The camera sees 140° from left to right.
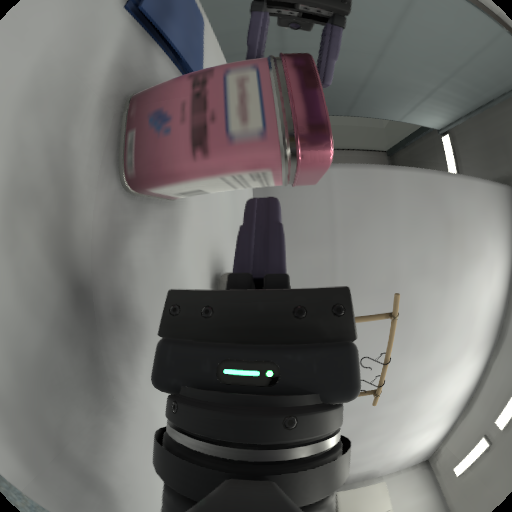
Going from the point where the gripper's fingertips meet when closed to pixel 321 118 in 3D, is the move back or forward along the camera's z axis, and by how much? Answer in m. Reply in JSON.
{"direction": "back", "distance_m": 0.048}

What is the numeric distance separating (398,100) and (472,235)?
3.775 feet

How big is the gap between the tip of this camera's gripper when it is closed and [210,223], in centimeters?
14.3

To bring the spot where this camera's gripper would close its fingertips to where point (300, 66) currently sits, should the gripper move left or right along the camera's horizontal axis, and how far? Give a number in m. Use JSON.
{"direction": "right", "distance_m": 0.018}

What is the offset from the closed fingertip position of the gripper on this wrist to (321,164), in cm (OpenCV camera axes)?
(2.7, -1.4, -3.5)

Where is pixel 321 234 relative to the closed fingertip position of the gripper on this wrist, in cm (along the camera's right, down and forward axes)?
(28.5, -6.5, 76.8)

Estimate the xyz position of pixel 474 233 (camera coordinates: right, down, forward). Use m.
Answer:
(1.303, -0.134, 0.757)

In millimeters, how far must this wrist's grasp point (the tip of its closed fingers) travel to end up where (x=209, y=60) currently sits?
326

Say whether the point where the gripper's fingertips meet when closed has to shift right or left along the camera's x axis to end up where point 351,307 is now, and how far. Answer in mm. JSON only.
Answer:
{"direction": "right", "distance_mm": 27}

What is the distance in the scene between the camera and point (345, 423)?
3.424 feet

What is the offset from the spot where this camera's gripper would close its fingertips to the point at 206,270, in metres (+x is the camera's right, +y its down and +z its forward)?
(-0.061, 0.046, 0.107)

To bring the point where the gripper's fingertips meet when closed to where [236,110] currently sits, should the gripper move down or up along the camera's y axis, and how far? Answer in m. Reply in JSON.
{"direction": "up", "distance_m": 0.041}

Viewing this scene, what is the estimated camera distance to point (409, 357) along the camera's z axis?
3.018 feet

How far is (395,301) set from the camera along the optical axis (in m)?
0.373

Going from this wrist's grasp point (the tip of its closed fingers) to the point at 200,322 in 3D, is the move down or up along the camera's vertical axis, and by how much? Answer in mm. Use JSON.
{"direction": "down", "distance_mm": 53}

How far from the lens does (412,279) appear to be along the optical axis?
2.826ft

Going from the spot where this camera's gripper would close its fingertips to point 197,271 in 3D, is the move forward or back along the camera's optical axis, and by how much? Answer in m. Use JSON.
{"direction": "forward", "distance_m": 0.082}

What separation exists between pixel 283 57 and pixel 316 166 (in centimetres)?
6.6

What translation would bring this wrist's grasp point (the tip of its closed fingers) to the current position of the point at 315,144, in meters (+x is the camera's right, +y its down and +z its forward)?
(0.022, -0.020, -0.044)
